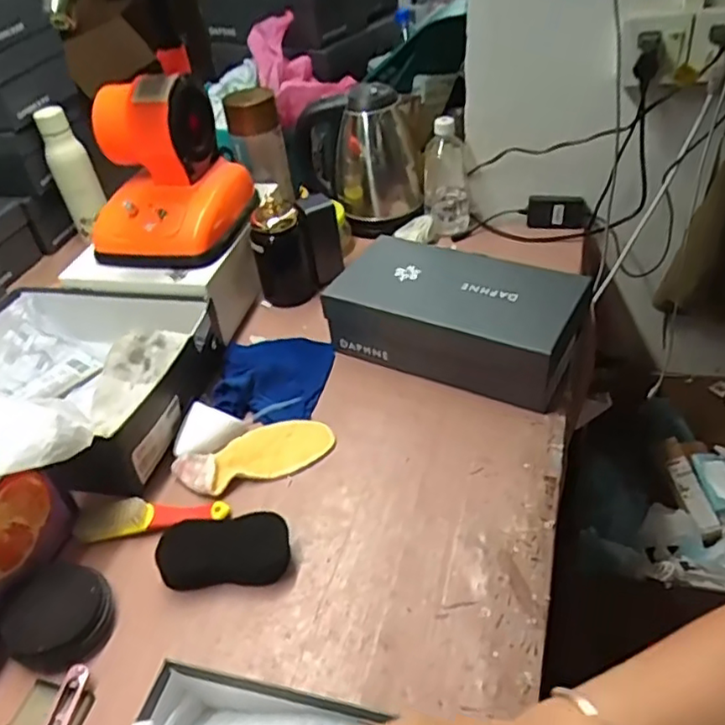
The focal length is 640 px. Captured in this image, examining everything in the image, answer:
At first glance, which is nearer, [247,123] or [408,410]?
[408,410]

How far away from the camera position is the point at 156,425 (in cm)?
72.0

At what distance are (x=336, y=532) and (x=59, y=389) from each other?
42.4 centimetres

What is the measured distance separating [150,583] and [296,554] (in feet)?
0.467

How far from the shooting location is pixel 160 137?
2.700ft

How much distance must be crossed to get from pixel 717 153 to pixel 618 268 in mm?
217

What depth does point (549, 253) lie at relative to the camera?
105.2 cm

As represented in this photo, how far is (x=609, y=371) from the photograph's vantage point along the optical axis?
113.6cm

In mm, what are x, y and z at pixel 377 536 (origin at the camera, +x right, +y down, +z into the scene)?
(15, 177, 655)

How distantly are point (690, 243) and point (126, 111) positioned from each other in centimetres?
88.0

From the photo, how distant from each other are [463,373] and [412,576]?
0.814ft

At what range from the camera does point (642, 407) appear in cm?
118.5

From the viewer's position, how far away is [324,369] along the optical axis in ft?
2.726

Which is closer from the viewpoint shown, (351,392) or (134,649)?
(134,649)

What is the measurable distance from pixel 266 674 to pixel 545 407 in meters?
0.416

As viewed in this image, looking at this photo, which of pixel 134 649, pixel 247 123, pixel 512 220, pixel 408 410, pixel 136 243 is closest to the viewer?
pixel 134 649

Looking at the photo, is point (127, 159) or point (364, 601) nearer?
point (364, 601)

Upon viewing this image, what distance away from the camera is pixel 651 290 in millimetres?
1116

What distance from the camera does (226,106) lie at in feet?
3.198

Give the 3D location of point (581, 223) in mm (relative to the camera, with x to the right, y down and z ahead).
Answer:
(370, -235, 1091)

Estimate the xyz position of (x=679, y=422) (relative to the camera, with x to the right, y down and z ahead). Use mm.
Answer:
(597, 113, 1215)

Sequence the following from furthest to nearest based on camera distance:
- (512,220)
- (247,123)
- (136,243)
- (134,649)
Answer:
(512,220), (247,123), (136,243), (134,649)

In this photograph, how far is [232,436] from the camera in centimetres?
75.8
